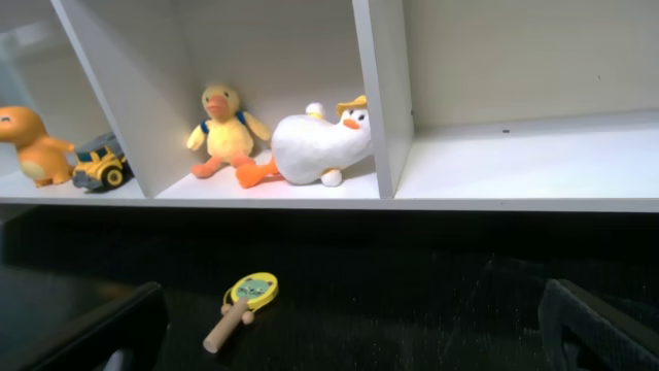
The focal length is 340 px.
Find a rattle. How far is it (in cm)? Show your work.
Pixel: (254, 290)
Edges: (203, 345), (269, 273)
Size in pixels = sqrt((269 - 203)^2 + (345 - 273)^2) = 98 px
Actual size ≈ 9.6 cm
Depth = focal length * actual size / size in pixels = 340 * 9.6 / 98 = 33.3 cm
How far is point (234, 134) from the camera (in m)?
0.473
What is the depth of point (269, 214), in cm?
51.5
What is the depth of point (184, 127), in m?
0.489
